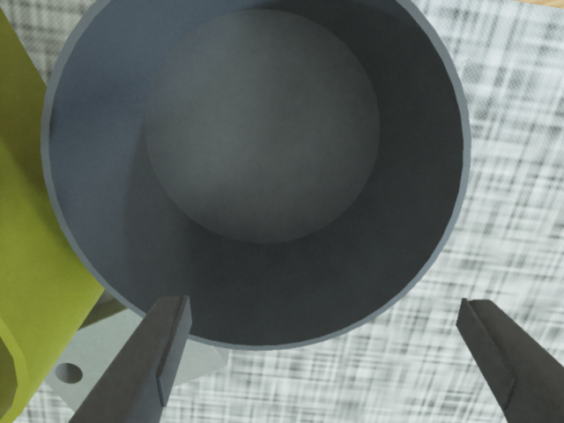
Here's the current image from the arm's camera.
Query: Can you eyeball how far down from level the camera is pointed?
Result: 67°
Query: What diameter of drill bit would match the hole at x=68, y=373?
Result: 0.6 inches
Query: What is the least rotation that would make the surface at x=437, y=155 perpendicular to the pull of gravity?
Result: 85°
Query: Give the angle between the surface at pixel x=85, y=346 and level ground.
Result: 0°
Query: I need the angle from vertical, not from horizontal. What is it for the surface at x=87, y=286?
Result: 0°
